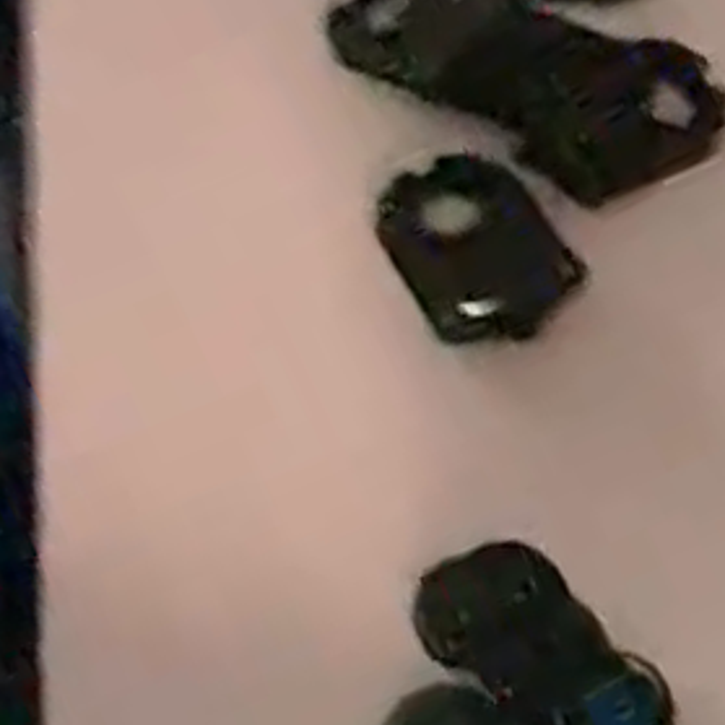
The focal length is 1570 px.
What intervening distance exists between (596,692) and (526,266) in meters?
0.155

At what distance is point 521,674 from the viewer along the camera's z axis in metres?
0.474

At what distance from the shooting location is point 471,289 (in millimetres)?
549

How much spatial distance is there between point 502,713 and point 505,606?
3.2 centimetres

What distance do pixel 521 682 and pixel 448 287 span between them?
0.146 meters

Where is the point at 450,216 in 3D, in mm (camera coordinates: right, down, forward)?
(32, -53, 566)

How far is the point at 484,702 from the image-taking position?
0.473 meters

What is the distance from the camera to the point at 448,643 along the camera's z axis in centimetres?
48.1

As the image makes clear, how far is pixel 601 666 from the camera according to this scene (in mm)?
468

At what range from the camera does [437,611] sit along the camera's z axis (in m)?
0.484

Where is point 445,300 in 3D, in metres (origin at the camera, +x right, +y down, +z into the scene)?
(0.029, -0.022, 0.550)

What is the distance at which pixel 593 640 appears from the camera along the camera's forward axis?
47.1 cm

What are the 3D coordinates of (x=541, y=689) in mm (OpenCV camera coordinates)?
(54, 98, 471)

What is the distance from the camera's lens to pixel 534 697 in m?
0.470

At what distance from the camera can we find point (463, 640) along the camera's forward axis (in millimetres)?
480

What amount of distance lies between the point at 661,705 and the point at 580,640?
0.098 ft
